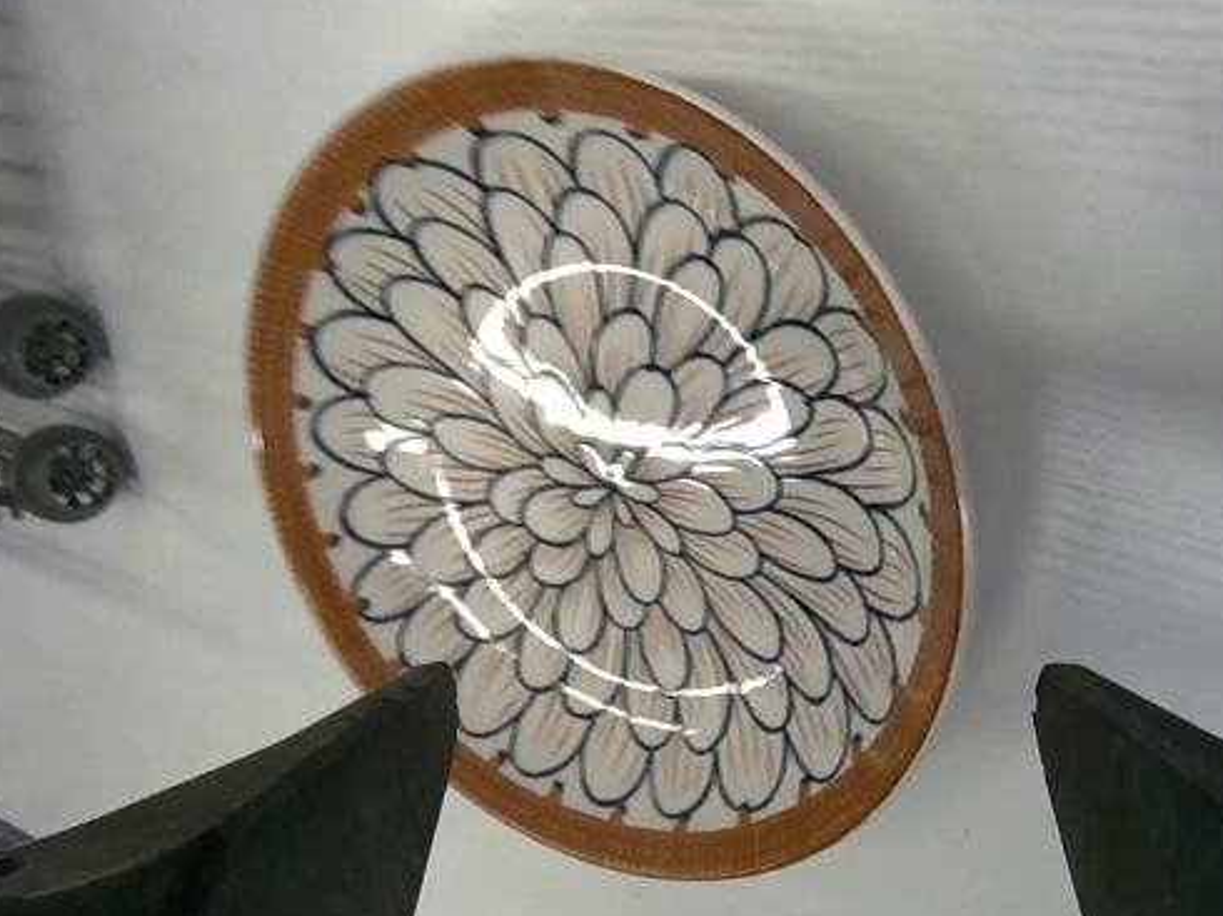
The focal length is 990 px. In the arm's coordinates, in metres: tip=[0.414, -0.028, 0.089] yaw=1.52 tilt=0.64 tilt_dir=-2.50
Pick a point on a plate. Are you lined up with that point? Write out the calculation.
Plate: pixel (605, 453)
Spot straight below the gripper: (896, 527)
Offset right in the image: about -0.084 m
Offset up in the image: about 0.004 m
Image right, in the arm's axes = (cos(yaw), sin(yaw)) = (cos(1.52), sin(1.52)) = (0.051, 0.999)
Image up, in the arm's axes = (-sin(yaw), cos(yaw)) = (-0.999, 0.051)
Move = offset right * image right + offset up * image up = -0.084 * (0.051, 0.999) + 0.004 * (-0.999, 0.051) = (-0.008, -0.084) m
New position = tip + move = (0.414, -0.028) + (-0.008, -0.084) = (0.406, -0.112) m
Distance to move = sqrt((-0.008)^2 + (-0.084)^2) = 0.084 m
Lined up (within 0.02 m)? 0.084 >= 0.02, so no
